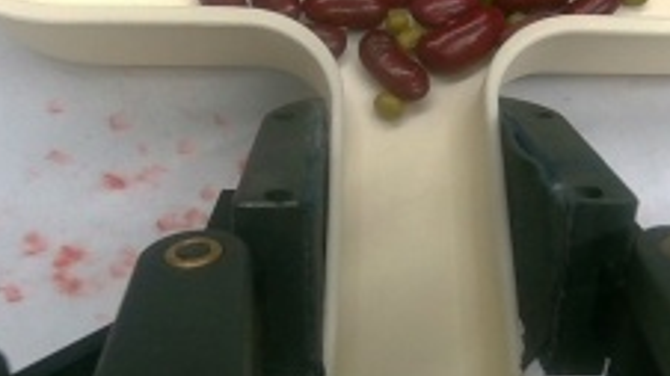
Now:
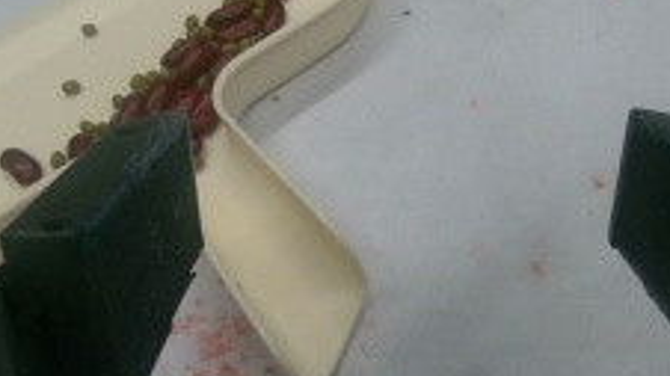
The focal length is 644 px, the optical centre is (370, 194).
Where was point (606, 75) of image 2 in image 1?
out of view
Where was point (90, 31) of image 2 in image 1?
out of view
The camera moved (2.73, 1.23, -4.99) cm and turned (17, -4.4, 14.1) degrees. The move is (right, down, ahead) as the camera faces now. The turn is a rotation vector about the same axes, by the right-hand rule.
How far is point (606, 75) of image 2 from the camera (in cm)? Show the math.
Same point in image 1: out of view, so can't triangulate
Depth ~ 18.0 cm
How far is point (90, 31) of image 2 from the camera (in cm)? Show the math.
Same point in image 1: out of view, so can't triangulate
Depth ~ 21.9 cm
